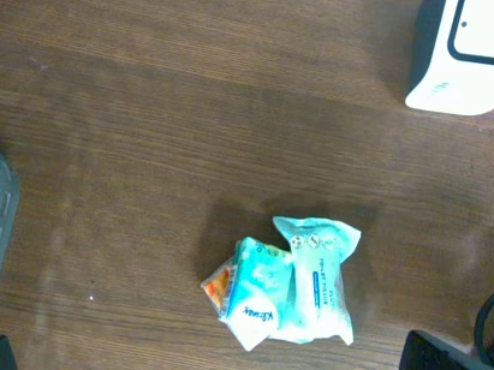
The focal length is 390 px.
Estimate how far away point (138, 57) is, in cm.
40.5
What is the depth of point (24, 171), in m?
0.392
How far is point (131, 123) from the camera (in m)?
0.399
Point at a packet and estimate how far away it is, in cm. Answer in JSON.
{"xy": [323, 239], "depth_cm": 35.1}
